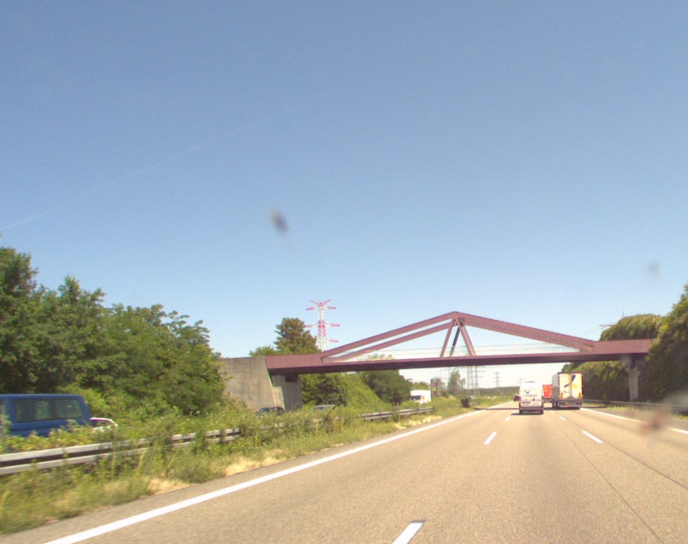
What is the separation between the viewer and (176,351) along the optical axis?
57208 mm

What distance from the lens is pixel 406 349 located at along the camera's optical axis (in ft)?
223

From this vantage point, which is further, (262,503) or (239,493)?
(239,493)

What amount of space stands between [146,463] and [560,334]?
5757cm

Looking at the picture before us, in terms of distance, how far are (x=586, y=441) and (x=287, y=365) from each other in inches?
2238

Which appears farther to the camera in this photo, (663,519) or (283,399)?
(283,399)

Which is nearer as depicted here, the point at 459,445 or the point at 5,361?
the point at 459,445

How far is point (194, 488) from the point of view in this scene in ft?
35.9

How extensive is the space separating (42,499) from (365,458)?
282 inches

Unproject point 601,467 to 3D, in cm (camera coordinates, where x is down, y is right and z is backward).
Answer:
(385, 518, -1056)

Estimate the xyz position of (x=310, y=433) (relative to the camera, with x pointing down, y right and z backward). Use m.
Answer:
(5.64, -1.11, -20.99)

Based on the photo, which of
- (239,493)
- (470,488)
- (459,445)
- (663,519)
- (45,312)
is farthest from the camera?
(45,312)

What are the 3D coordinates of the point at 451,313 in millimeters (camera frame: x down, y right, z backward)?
(4455, 12388, -66993)

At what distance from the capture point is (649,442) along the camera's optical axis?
50.5 ft

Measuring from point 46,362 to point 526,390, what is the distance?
1243 inches

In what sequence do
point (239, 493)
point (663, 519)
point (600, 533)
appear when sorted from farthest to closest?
point (239, 493), point (663, 519), point (600, 533)

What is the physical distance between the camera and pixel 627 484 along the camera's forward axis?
327 inches

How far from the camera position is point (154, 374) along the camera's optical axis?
5279cm

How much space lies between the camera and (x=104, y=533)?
24.5 feet

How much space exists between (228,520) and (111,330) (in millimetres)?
46363

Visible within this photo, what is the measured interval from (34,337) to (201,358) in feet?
69.3

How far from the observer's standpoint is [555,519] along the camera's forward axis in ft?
20.4

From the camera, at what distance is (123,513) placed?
8.84m
